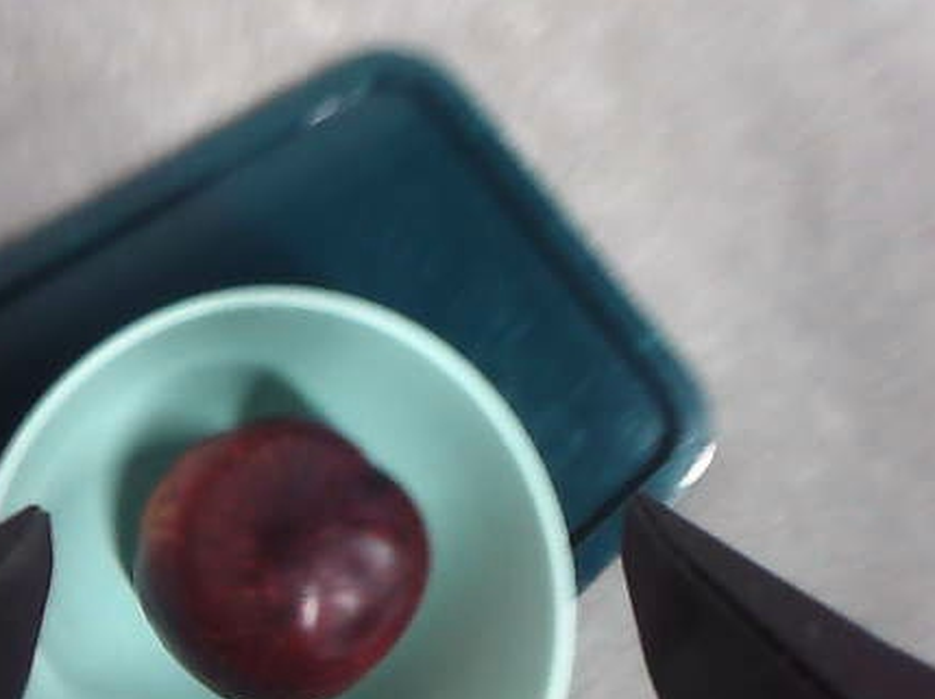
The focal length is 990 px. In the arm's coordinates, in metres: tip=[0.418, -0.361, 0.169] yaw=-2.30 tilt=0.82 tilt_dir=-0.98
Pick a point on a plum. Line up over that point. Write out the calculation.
Plum: pixel (330, 514)
Going straight down, the gripper lands at: (243, 605)
Gap right in the picture: about 0.016 m
Gap up in the picture: about 0.017 m
Picture right, in the arm's axes = (cos(yaw), sin(yaw)) = (cos(-2.30), sin(-2.30)) = (-0.666, -0.746)
Picture up, in the arm's axes = (-sin(yaw), cos(yaw)) = (0.746, -0.666)
Move = gap right * picture right + gap up * picture up = 0.016 * (-0.666, -0.746) + 0.017 * (0.746, -0.666) = (0.002, -0.023) m
Goal = tip + move = (0.418, -0.361) + (0.002, -0.023) = (0.420, -0.384) m
Distance to move = sqrt(0.002^2 + (-0.023)^2) = 0.023 m
Lined up before moving (within 0.02 m)? 0.023 >= 0.02, so no
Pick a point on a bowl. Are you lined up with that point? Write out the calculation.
Bowl: pixel (482, 477)
Going straight down, the gripper lands at: (243, 605)
Gap right in the picture: about 0.056 m
Gap up in the picture: about 0.031 m
Picture right, in the arm's axes = (cos(yaw), sin(yaw)) = (cos(-2.30), sin(-2.30)) = (-0.666, -0.746)
Picture up, in the arm's axes = (-sin(yaw), cos(yaw)) = (0.746, -0.666)
Move = gap right * picture right + gap up * picture up = 0.056 * (-0.666, -0.746) + 0.031 * (0.746, -0.666) = (-0.014, -0.062) m
Goal = tip + move = (0.418, -0.361) + (-0.014, -0.062) = (0.404, -0.423) m
Distance to move = sqrt((-0.014)^2 + (-0.062)^2) = 0.064 m
Lined up (within 0.02 m)? 0.064 >= 0.02, so no
